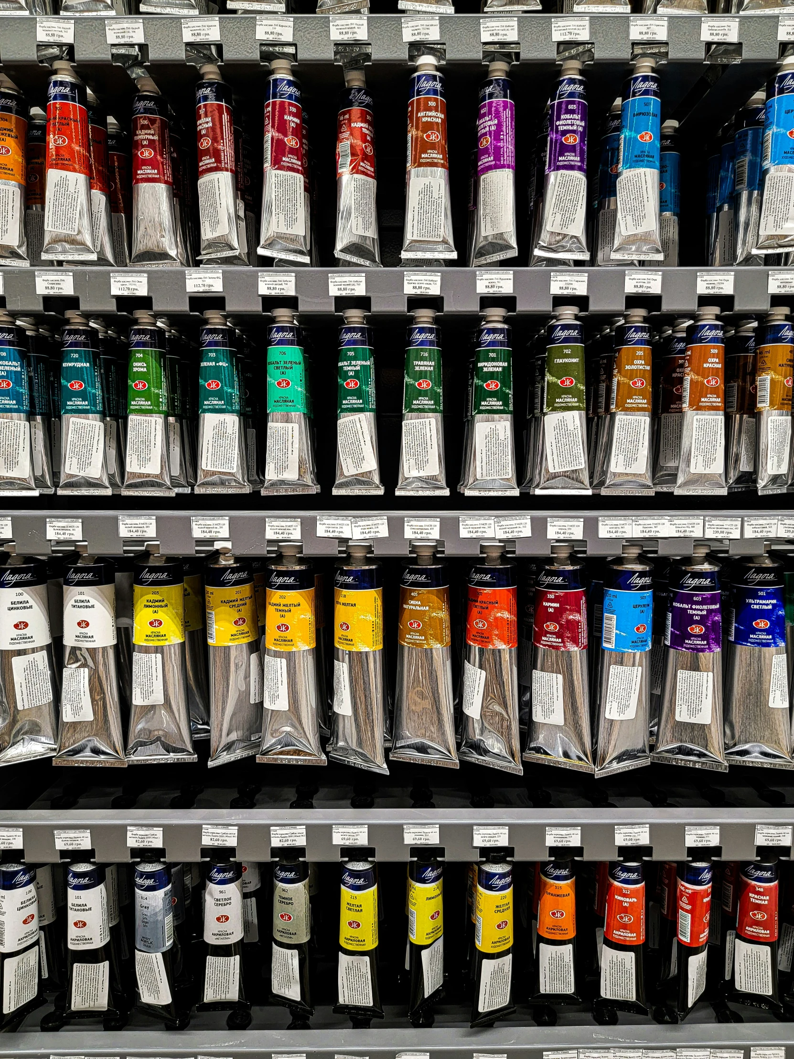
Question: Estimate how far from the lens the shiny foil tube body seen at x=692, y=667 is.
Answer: ~55.6 cm.

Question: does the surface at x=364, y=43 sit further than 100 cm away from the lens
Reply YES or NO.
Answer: NO.

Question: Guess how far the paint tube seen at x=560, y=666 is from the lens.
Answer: ~55.8 cm.

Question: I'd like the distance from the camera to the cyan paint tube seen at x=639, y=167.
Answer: ~52.7 cm.

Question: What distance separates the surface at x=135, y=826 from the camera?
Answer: ~55.0 cm.

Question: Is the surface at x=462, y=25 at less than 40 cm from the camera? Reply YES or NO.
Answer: NO.

